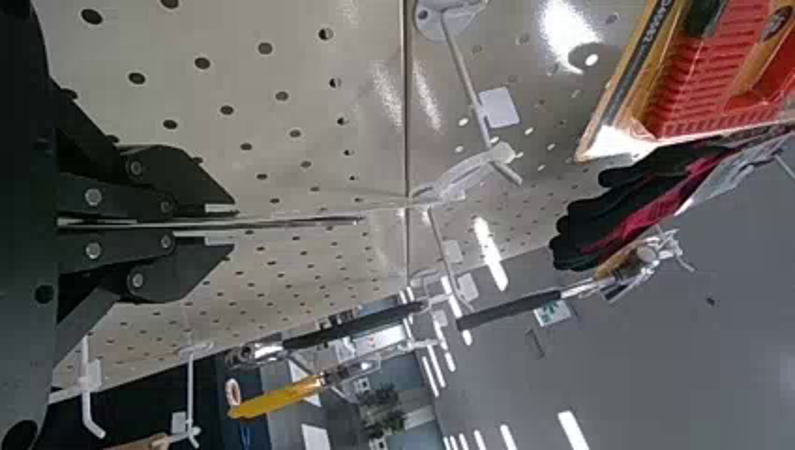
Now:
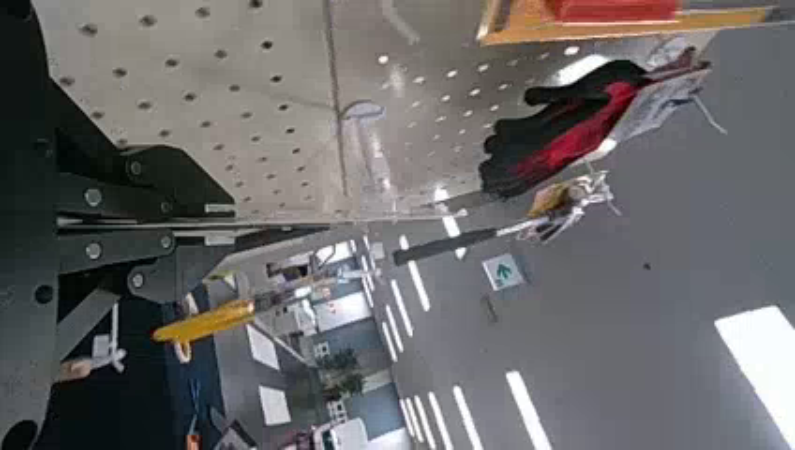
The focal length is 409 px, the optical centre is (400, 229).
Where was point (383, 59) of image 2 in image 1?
[459, 148]
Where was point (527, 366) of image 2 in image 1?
[582, 408]
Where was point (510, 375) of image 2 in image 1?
[563, 417]
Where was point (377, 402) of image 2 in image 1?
[420, 439]
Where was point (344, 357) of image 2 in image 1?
[385, 392]
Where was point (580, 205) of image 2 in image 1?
[650, 266]
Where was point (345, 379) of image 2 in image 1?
[387, 416]
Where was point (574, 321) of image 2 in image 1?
[630, 358]
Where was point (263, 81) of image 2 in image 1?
[341, 181]
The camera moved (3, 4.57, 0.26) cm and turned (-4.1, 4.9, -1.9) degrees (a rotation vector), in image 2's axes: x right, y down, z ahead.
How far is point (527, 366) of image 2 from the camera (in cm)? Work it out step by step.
Same point in image 1: (582, 408)
Lens distortion: small
Without the rotation = (582, 408) rotated by (4.1, -4.9, 1.9) degrees = (532, 374)
Disparity in y = 374 − 366 = 8 px, too small to triangulate
Depth by eye ≈ 285.1 cm
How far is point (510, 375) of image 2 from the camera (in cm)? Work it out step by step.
Same point in image 1: (563, 417)
Lens distortion: small
Without the rotation = (563, 417) rotated by (4.1, -4.9, 1.9) degrees = (514, 382)
Disparity in y = 382 − 375 = 7 px, too small to triangulate
Depth by eye ≈ 310.8 cm
